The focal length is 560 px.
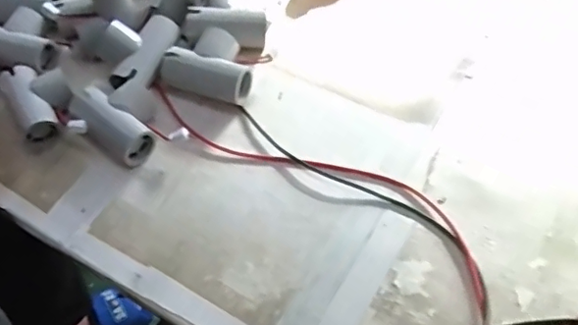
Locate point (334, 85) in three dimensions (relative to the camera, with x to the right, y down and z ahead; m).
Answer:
(0.039, -0.068, 0.511)

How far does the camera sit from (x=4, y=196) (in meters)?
0.439

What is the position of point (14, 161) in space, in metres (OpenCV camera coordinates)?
(-0.232, -0.001, 0.458)

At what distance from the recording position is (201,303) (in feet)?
1.278

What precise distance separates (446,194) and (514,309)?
9.6 centimetres

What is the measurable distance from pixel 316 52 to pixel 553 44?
0.704 feet

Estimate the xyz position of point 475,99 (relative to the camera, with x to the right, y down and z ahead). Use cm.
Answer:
(15.7, -5.3, 49.9)

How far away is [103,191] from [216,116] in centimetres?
11.8

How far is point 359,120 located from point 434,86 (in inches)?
2.95

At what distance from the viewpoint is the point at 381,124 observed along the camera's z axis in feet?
1.598

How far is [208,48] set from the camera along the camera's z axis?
0.496 m

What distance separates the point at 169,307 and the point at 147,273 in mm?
33

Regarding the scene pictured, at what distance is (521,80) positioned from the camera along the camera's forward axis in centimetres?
51.5

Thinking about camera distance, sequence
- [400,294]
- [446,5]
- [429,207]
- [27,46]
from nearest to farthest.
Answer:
1. [400,294]
2. [429,207]
3. [27,46]
4. [446,5]

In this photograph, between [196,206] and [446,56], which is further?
[446,56]

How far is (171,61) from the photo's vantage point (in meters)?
0.491

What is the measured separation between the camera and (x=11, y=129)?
474mm

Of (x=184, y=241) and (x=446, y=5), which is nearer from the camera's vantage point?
(x=184, y=241)

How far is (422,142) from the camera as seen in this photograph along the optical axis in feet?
1.545

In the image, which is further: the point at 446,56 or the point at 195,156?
the point at 446,56

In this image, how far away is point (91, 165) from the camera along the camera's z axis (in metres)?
0.453

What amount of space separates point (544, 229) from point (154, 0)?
0.378 meters

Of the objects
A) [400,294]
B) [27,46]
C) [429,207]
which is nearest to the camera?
[400,294]
